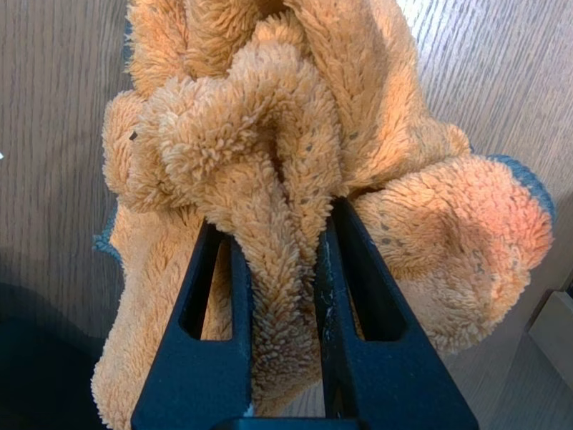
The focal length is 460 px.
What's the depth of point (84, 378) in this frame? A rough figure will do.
46 centimeters
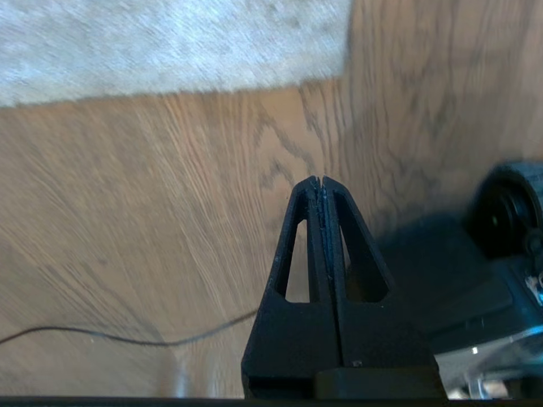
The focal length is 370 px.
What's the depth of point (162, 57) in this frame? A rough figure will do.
36 centimeters
